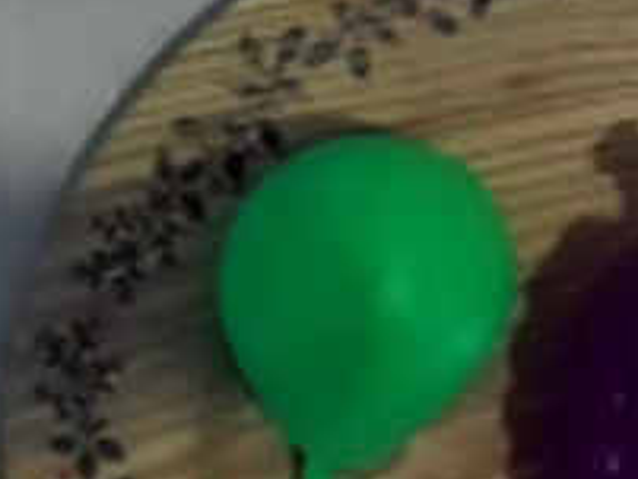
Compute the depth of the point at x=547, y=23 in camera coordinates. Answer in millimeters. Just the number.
322
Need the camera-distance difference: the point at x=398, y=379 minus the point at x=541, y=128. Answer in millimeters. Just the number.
-55
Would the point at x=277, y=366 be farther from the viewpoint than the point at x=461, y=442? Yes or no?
No
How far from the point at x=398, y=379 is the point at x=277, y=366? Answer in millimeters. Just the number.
29
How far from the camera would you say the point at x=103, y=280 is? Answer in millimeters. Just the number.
316
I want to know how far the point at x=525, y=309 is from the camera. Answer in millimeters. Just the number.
334
